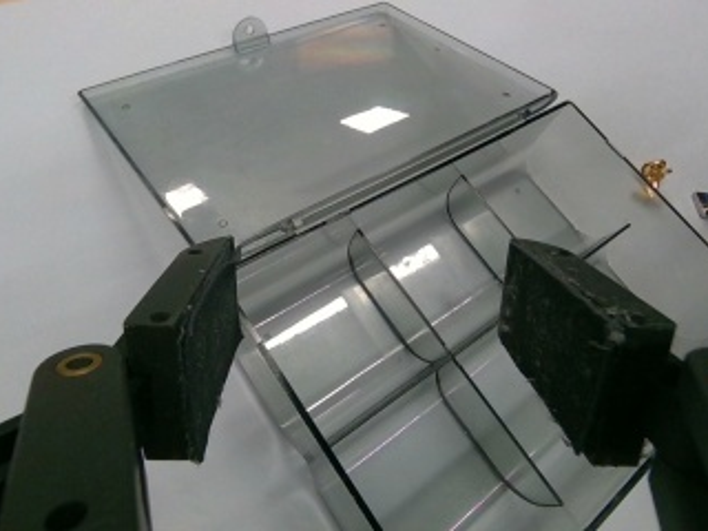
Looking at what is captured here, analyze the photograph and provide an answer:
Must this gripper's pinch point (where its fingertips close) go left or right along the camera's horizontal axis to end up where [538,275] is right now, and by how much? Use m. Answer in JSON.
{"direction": "right", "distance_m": 0.032}

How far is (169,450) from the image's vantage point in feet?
0.235

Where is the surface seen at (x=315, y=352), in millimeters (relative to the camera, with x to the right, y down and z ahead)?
(-15, 34, 185)

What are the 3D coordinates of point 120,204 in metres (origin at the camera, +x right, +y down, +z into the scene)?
(-0.098, -0.026, 0.196)

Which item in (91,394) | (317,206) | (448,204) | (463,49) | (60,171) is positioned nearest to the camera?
(91,394)

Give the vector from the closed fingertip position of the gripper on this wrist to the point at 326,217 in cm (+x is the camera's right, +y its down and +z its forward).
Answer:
(-1.2, -1.8, 5.3)

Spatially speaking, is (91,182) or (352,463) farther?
(91,182)

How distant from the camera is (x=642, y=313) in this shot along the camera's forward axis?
0.245 feet

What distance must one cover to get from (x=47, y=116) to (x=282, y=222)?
0.133m

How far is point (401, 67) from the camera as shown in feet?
0.893

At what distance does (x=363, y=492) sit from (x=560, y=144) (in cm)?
18.1

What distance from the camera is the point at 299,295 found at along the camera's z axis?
0.635 ft

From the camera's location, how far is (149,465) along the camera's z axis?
0.155 m

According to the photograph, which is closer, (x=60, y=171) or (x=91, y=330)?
(x=91, y=330)

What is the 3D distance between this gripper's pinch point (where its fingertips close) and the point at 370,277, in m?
0.081

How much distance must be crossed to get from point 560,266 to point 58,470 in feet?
0.275

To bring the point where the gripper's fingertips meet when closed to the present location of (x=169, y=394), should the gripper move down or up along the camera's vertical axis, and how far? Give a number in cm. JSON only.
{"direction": "down", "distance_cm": 1.7}

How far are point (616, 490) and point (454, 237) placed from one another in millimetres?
117

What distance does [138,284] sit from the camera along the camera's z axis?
183 mm

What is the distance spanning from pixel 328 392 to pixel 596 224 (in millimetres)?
157

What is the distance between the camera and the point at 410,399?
7.33 inches

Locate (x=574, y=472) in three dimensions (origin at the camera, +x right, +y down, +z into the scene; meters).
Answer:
(0.085, 0.081, 0.192)

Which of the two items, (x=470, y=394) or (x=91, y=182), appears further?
(x=91, y=182)

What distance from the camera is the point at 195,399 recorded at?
0.243 ft

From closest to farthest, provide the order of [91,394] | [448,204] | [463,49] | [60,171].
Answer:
[91,394]
[60,171]
[448,204]
[463,49]

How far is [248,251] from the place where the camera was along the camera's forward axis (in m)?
0.151

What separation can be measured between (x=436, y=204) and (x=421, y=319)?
0.243 ft
